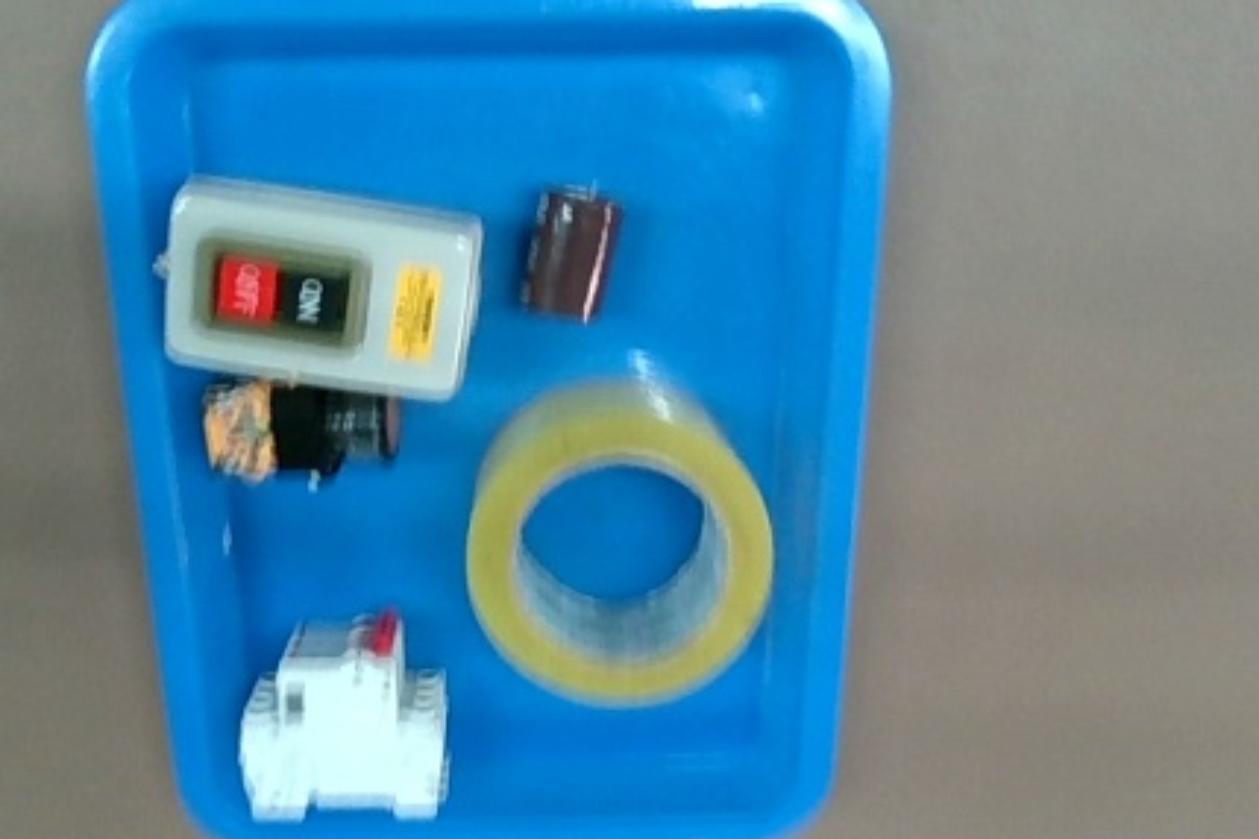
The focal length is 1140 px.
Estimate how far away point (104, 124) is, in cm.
37.1
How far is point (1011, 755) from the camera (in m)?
0.489
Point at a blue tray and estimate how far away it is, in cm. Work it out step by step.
Pixel: (723, 101)
Opposite edges: (129, 420), (862, 409)
Size in pixels = √((862 - 129)² + (420 - 409)²) = 733 px
Actual size ≈ 26.2 cm
Distance from the camera = focal length · actual size / size in pixels = 1140 · 26.2 / 733 = 40.7 cm
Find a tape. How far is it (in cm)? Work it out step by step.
Pixel: (650, 646)
Opposite edges: (620, 379), (620, 705)
Size in pixels = 705 - 379 = 326 px
Actual size ≈ 12.0 cm
Distance from the camera = focal length · actual size / size in pixels = 1140 · 12.0 / 326 = 42.0 cm
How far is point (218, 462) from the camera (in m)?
0.409
